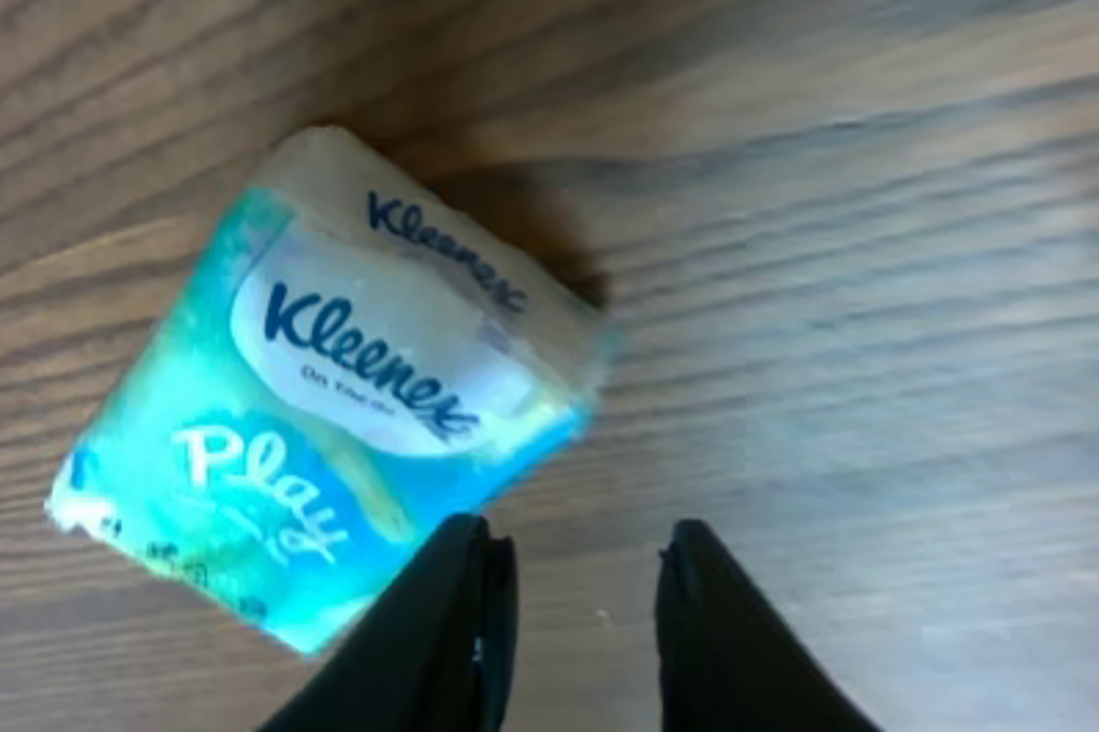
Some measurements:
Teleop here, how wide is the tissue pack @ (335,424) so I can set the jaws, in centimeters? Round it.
5
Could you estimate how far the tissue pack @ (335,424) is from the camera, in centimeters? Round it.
12
